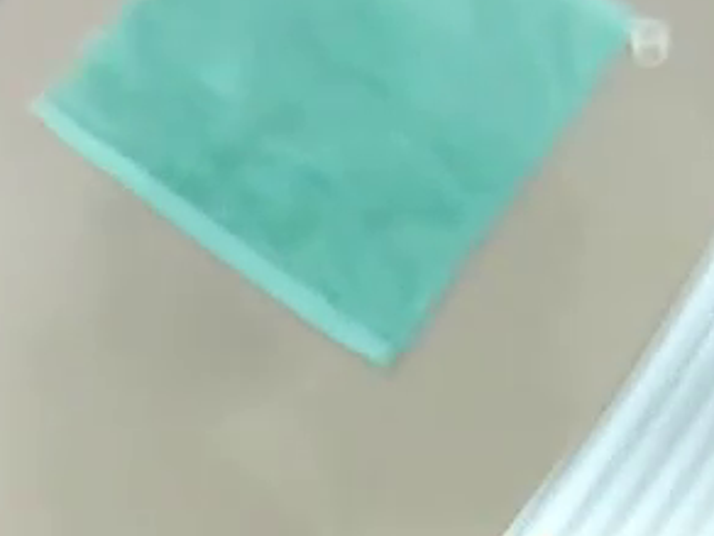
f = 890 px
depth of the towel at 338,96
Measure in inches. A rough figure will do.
26in.

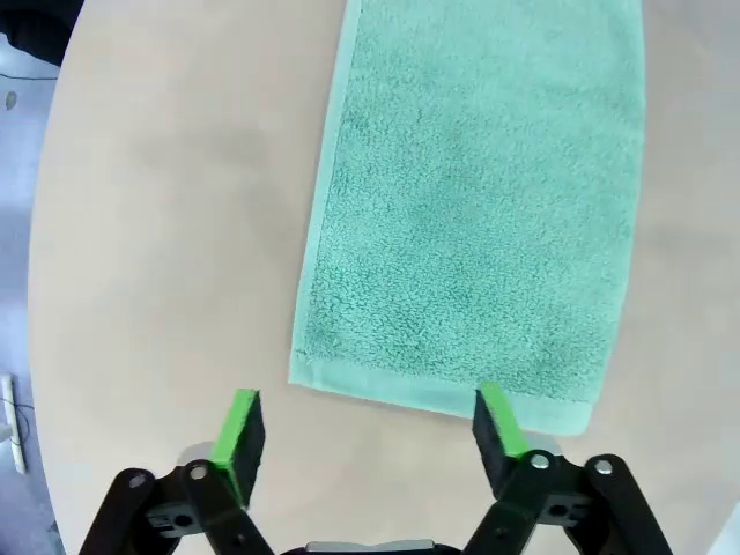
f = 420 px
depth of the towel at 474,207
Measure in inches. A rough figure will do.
8in.

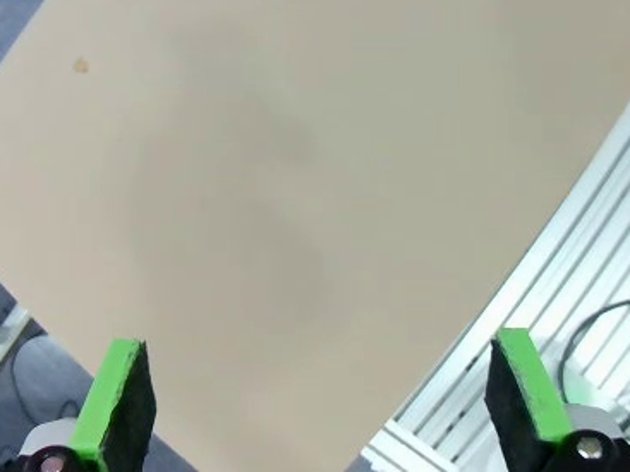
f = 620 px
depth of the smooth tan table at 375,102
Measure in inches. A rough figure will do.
24in.

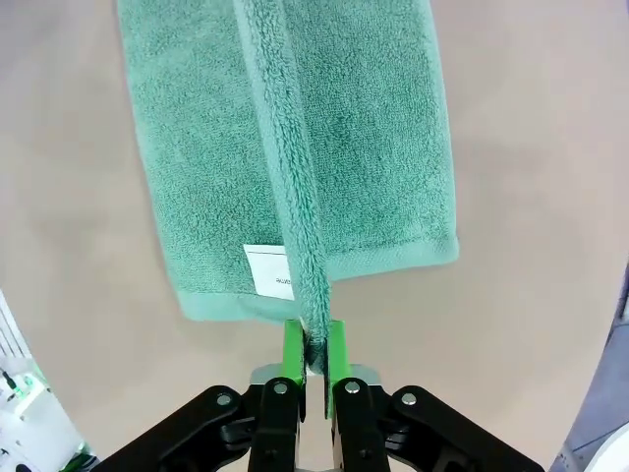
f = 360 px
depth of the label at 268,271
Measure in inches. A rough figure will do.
9in.

